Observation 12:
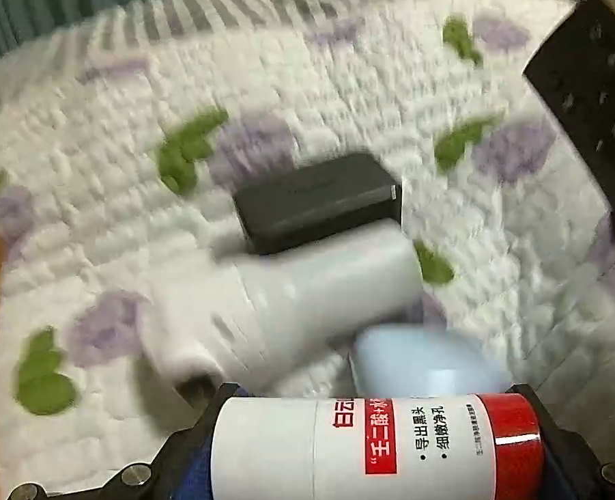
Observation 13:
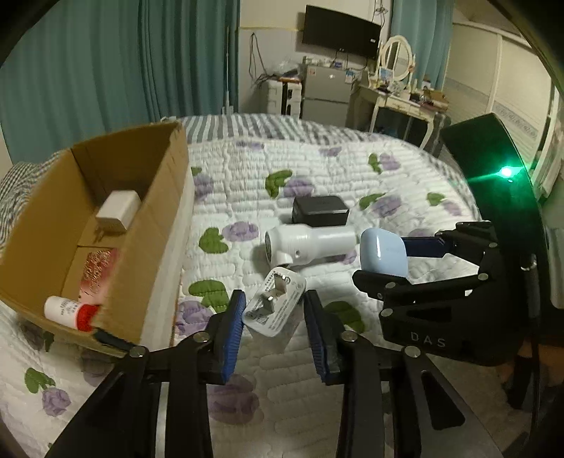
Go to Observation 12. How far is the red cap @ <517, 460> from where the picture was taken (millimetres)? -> Approximately 76 mm.
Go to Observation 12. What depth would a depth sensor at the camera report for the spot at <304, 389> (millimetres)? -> Approximately 143 mm.
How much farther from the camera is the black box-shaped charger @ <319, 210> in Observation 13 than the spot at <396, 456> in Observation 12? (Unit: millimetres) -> 176 mm.
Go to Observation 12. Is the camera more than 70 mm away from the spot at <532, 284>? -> Yes.
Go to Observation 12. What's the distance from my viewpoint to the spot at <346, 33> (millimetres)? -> Approximately 249 mm.
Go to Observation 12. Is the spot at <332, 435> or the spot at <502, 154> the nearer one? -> The spot at <332, 435>.
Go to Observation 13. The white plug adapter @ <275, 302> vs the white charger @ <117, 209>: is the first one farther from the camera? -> No.
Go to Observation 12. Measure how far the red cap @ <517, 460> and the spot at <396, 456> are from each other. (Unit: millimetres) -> Approximately 28 mm.
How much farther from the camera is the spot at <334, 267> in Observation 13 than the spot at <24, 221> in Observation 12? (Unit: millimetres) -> 53 mm.
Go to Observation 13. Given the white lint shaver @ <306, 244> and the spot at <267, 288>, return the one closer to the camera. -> The spot at <267, 288>.
